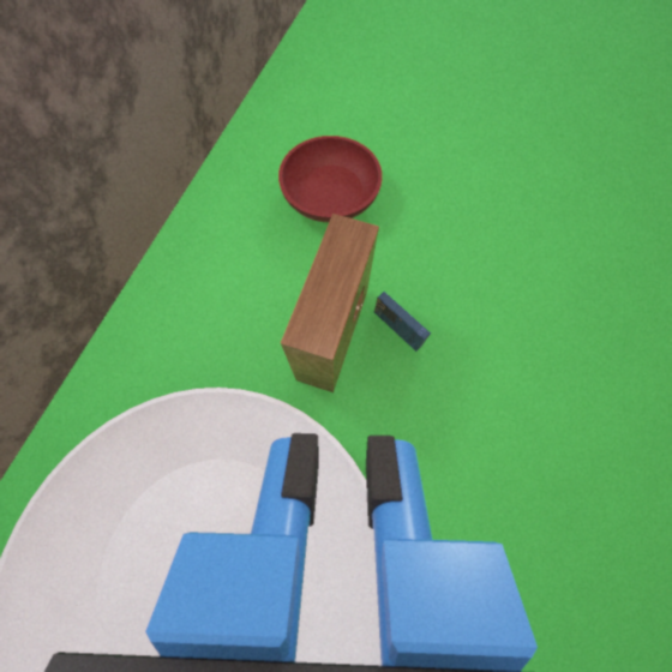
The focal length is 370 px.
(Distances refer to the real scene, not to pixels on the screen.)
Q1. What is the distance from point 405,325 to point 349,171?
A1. Approx. 0.197 m

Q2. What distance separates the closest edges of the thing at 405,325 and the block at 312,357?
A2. Approx. 0.012 m

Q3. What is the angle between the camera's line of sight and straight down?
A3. Approx. 20 degrees

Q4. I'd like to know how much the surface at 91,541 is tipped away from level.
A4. Approx. 27 degrees

